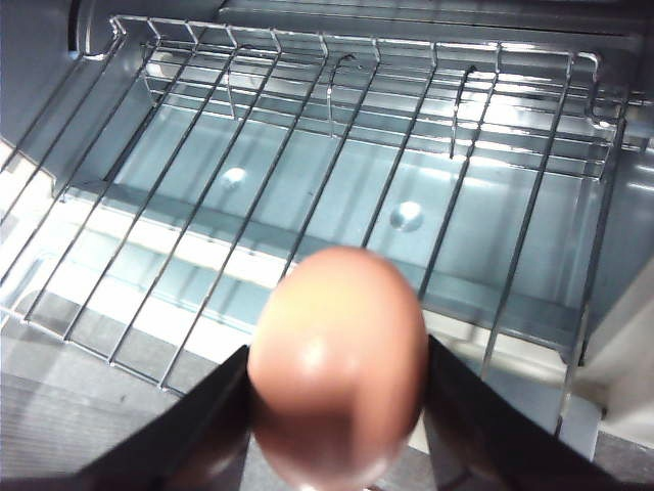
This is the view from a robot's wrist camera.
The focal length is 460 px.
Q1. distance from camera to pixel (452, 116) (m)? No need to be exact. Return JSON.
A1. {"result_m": 0.22}

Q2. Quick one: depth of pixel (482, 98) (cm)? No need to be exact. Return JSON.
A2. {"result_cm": 22}

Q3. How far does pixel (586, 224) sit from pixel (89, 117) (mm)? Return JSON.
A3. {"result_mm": 257}

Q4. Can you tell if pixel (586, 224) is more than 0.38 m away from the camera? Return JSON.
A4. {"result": false}

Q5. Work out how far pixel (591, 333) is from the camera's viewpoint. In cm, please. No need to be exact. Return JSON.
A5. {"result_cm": 15}

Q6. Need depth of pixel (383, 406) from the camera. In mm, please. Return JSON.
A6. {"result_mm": 91}

